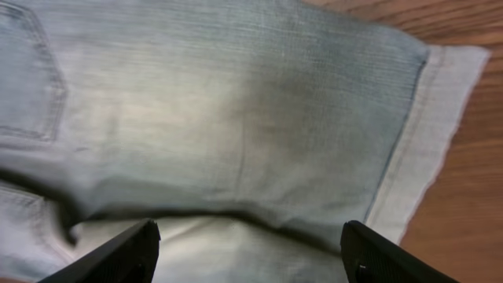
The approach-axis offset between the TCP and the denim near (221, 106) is 0.13 meters.
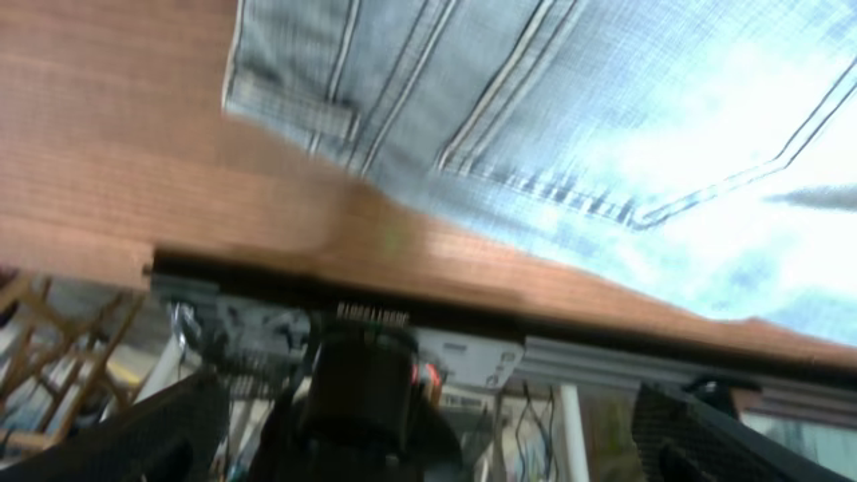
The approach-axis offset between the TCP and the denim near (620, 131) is 0.11 meters.
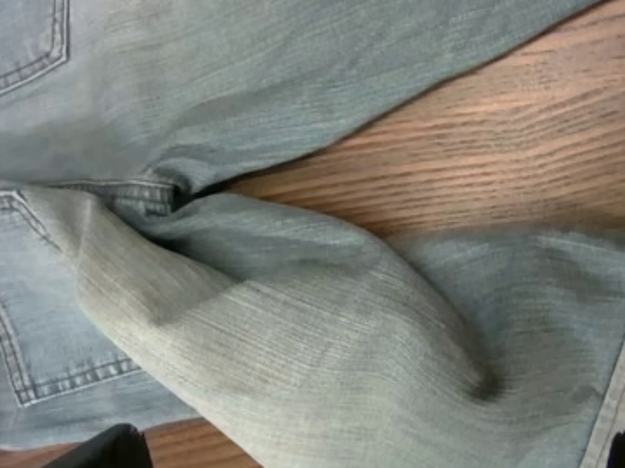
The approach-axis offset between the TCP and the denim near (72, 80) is 0.25 meters.
